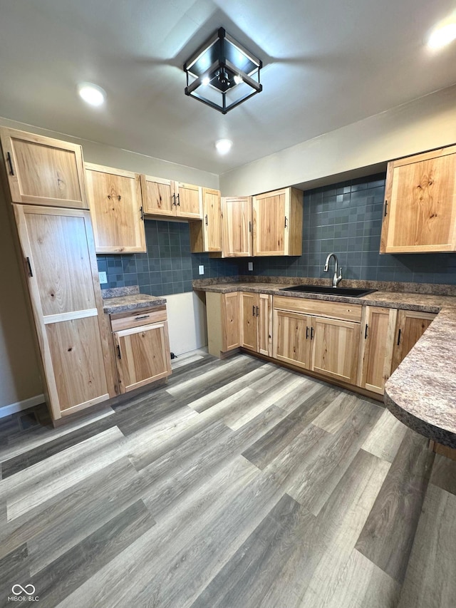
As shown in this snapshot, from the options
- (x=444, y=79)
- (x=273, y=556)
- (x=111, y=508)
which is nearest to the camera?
(x=273, y=556)

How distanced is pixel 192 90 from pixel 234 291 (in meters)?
1.98

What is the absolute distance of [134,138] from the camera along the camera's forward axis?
2.28 meters

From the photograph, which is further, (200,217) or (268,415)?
(200,217)

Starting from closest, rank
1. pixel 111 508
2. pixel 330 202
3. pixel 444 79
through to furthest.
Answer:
pixel 111 508 → pixel 444 79 → pixel 330 202

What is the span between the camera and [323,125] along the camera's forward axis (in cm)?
218

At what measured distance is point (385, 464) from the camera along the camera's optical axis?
4.88 feet

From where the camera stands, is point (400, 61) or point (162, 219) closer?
point (400, 61)

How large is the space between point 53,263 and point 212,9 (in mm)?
1775

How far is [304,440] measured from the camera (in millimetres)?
1701

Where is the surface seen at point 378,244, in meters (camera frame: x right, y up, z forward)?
(1.54, 0.60, 2.39)

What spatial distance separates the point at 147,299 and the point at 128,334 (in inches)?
16.3

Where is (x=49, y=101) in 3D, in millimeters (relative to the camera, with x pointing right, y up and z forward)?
(-1295, 1468, 1700)

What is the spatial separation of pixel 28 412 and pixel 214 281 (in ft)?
8.28

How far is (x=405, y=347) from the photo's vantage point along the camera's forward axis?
1.88 meters

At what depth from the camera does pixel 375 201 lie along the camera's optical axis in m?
2.37

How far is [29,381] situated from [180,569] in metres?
2.10

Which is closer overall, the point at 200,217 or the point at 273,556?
the point at 273,556

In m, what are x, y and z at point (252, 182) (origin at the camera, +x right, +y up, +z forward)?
(0.32, 1.57, 3.03)

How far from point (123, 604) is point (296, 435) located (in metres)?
1.25

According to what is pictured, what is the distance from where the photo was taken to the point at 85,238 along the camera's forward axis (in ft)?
6.16

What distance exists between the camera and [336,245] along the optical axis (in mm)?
2695

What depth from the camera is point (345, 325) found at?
7.23 feet
